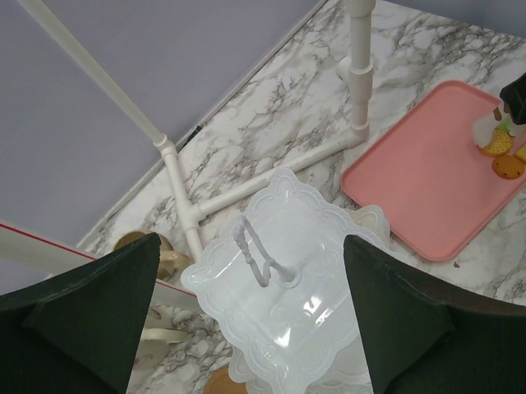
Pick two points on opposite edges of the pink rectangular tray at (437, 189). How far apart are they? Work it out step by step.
Real size ≈ 22.5 cm
Edge pixels: (398, 122), (492, 216)
Size in pixels = √((492 - 398)² + (216 - 122)²) = 133 px
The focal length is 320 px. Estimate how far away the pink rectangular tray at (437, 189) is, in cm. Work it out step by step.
Depth = focal length · real size / size in pixels = 320 · 22.5 / 133 = 54.1 cm
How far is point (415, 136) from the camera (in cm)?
57.9
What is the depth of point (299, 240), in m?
0.289
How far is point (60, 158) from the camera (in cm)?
57.6
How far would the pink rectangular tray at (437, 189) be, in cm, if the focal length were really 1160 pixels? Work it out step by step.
Depth = focal length · real size / size in pixels = 1160 · 22.5 / 133 = 196.2 cm
